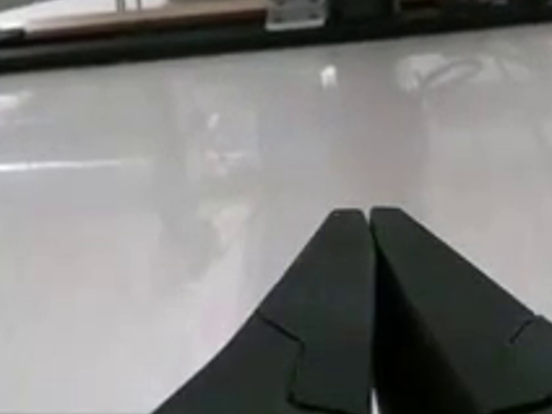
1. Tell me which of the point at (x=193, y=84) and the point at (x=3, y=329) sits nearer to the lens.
the point at (x=3, y=329)
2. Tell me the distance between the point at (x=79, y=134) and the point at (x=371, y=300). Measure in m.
0.552 meters
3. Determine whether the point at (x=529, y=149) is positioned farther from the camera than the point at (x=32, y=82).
nope
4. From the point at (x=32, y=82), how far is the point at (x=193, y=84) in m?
0.150 meters
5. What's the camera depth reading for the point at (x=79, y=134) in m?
0.608 meters
